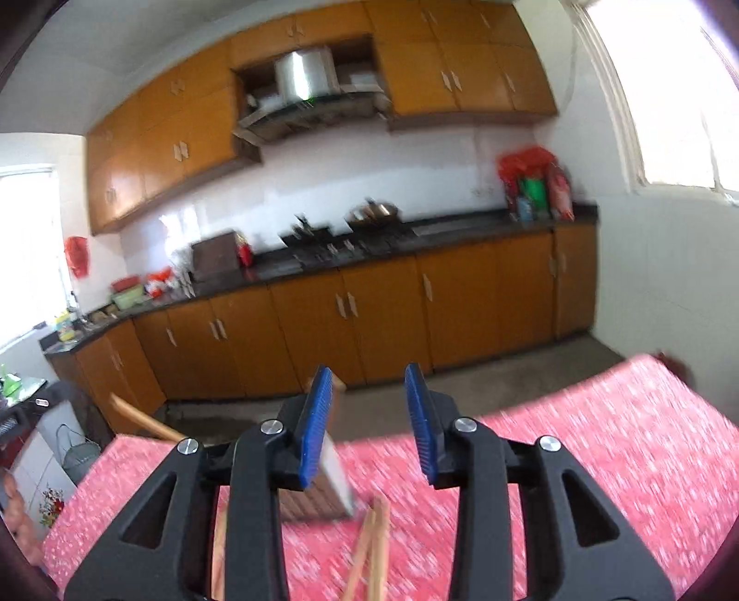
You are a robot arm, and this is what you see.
Q: Tell me how far into the scene point (484,285) sits, measured from the camera. Give it in feet. Reply in plain English.
A: Maybe 4.5 feet.
Q: Tell me how far into the scene point (186,249) sits, measured from the camera. Give it in feet. Reply in plain English.
A: Maybe 6.0 feet.
Q: Tell me how far into the scene point (543,276) sits, measured from the camera. Give it in feet. Reply in plain English.
A: Maybe 4.5 feet.
Q: Tell me how far into the scene point (456,309) sits, measured from the camera. Give it in feet. Reply in plain English.
A: Maybe 4.7 feet.
Q: Tell me how far into the scene point (344,188) sits, measured from the camera. Give it in feet. Reply in plain English.
A: Maybe 5.8 feet.
Q: Tell me how far into the scene point (585,173) sits, measured from the camera. Give it in feet. Reply in plain English.
A: Maybe 4.1 feet.
Q: Depth to point (273,346), please. Give it in feet. Reply in plain English.
A: Close to 4.9 feet.
